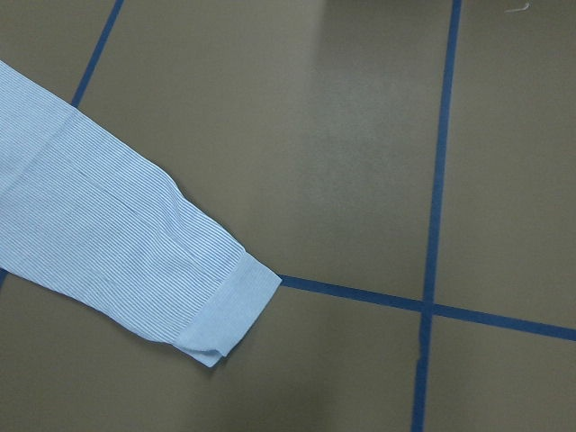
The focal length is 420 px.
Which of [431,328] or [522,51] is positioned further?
[522,51]

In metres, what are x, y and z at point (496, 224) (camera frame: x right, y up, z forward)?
(0.197, -0.009, 0.395)

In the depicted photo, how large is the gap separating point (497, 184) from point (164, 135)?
0.34 m

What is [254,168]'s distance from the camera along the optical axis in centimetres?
42.6

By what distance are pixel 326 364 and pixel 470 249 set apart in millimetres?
170

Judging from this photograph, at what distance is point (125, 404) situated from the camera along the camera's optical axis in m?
0.36

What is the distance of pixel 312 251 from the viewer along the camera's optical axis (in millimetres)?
395

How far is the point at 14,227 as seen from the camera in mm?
415

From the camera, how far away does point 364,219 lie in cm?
40.3

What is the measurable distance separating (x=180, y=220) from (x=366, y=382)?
22.7 cm

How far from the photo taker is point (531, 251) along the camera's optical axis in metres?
0.39

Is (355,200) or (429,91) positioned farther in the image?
(429,91)

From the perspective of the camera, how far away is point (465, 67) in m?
0.45

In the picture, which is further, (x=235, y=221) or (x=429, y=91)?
(x=429, y=91)

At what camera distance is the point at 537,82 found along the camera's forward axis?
0.44 metres

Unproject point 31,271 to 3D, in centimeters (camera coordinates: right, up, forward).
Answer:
(-24.7, -5.4, 39.8)

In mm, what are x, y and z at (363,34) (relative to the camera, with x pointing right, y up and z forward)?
(85, 206, 475)

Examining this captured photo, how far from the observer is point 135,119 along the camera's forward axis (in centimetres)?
45.2

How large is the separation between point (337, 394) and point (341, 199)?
0.18 m

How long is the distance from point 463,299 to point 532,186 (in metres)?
0.14

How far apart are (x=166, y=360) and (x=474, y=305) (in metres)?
0.28

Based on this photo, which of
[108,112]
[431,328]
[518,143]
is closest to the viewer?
[431,328]

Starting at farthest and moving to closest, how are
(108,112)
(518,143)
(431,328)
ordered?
(108,112)
(518,143)
(431,328)
